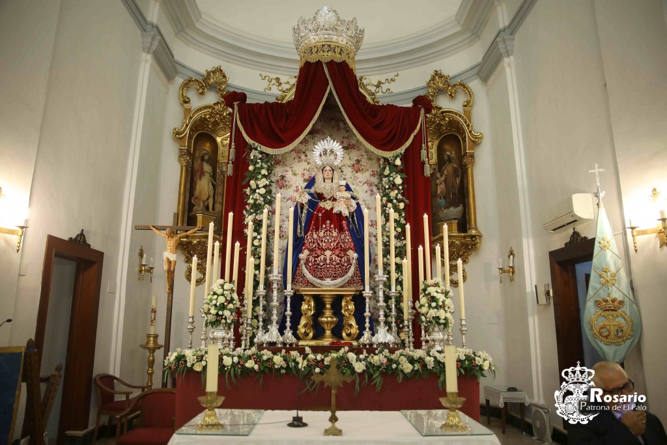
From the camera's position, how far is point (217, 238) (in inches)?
294

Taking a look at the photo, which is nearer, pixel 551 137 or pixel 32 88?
pixel 32 88

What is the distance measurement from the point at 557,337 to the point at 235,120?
5.30 metres

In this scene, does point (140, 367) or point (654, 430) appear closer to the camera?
point (654, 430)

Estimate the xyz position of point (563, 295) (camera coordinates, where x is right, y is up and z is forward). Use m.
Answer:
(2.70, -0.86, 5.66)

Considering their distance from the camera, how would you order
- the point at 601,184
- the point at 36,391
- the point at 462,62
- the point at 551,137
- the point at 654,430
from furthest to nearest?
1. the point at 462,62
2. the point at 551,137
3. the point at 601,184
4. the point at 36,391
5. the point at 654,430

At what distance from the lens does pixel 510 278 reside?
6.98m

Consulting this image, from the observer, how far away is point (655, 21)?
4281mm

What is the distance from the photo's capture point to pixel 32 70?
4535mm

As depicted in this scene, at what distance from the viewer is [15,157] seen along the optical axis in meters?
4.30

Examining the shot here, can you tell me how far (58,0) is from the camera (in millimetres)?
4891

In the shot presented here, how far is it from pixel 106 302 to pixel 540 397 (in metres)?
5.54

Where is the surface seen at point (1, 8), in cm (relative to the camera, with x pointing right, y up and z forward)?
(-293, 188, 426)

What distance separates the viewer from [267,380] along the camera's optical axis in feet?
13.4

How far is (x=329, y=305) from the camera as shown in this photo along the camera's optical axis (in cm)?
624

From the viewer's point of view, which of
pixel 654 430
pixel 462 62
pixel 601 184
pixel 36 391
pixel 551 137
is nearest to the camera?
pixel 654 430

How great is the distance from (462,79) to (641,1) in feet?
12.9

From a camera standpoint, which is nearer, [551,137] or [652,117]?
[652,117]

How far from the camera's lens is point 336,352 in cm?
433

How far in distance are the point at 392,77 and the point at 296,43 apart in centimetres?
236

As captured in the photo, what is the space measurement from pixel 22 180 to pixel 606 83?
5.59 metres

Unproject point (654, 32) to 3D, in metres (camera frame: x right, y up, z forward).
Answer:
(2.85, 1.69, 4.29)

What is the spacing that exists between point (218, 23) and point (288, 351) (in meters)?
6.18
